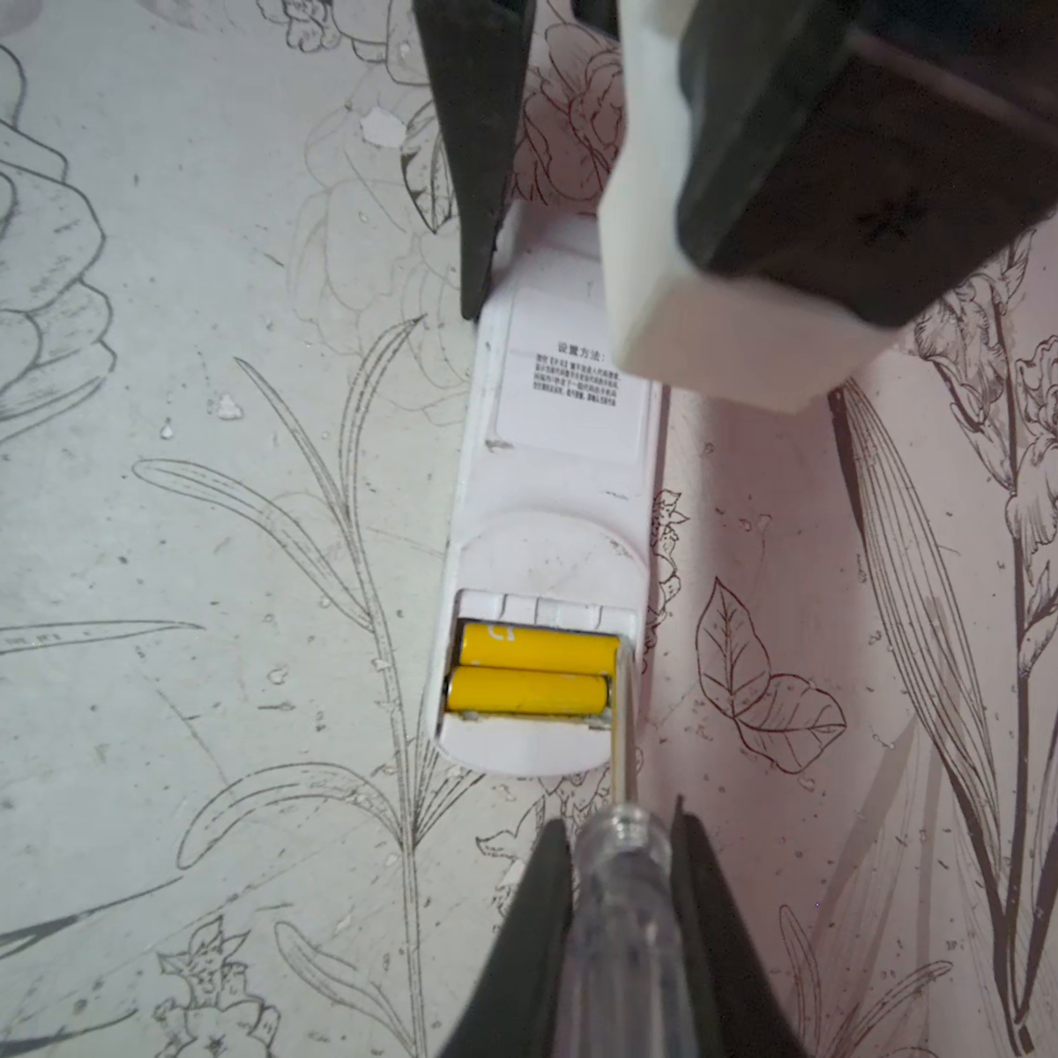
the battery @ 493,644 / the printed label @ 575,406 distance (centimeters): 6.4
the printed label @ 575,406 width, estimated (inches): 1.6
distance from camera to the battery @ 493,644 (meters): 0.152
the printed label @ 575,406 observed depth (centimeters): 16.6
